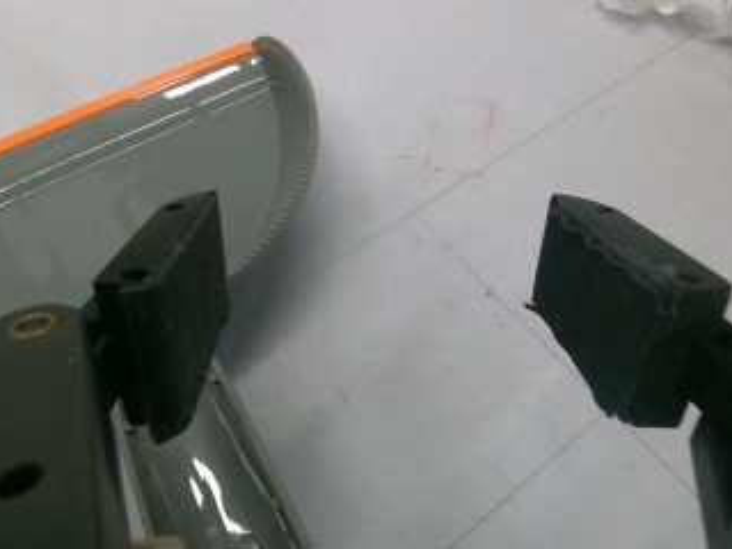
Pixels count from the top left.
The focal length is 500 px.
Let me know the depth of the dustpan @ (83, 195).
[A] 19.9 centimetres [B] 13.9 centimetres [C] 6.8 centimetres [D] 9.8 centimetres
A
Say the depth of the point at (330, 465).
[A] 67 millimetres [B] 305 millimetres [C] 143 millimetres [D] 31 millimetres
C
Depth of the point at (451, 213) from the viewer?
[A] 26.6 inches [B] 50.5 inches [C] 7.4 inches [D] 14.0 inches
C
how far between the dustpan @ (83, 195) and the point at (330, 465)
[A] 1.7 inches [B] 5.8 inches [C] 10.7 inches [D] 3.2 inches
B
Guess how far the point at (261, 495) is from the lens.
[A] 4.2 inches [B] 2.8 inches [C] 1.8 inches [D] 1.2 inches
A
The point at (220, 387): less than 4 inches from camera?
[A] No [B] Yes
A
